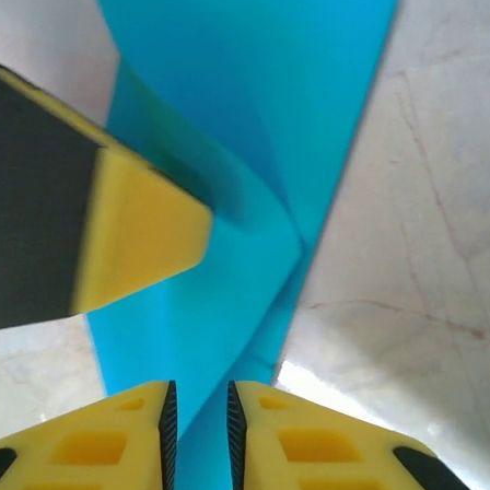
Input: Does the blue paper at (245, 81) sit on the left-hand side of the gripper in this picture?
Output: no
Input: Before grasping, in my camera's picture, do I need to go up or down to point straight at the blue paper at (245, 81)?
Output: up
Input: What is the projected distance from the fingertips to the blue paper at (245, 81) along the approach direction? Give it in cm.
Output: 5.9 cm
